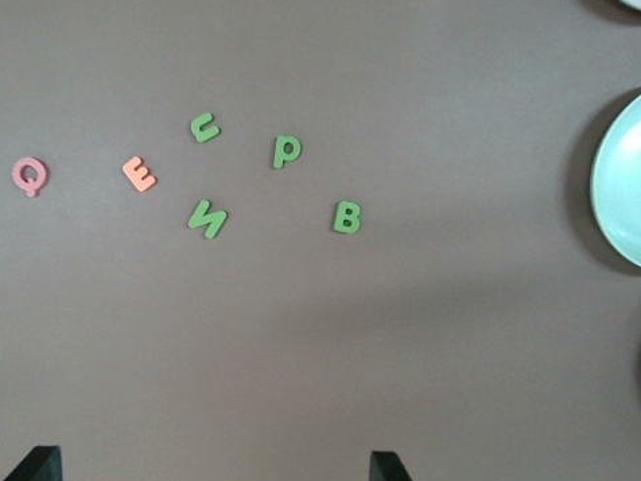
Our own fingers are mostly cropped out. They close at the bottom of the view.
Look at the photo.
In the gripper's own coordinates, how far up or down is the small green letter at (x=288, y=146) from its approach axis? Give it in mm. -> 165 mm up
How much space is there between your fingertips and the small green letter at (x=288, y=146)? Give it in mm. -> About 420 mm
